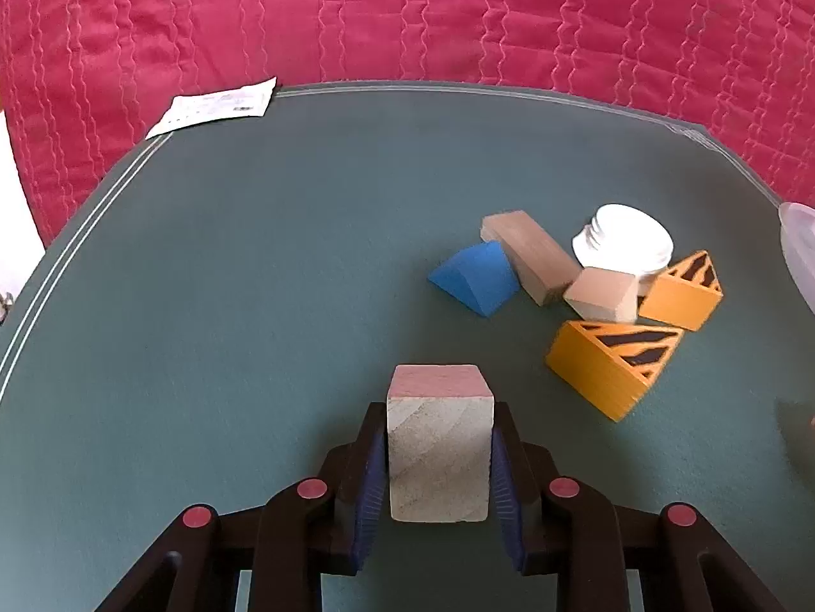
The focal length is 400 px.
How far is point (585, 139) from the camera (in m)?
0.353
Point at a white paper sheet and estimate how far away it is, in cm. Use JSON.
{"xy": [216, 107], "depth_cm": 34.8}
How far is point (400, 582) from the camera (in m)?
0.105
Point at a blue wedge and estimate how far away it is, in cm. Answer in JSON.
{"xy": [478, 277], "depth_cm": 18.1}
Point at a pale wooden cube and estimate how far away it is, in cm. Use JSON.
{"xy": [440, 453], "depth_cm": 10.7}
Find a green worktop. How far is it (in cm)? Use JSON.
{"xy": [216, 309], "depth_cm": 17.4}
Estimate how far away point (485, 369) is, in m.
0.165
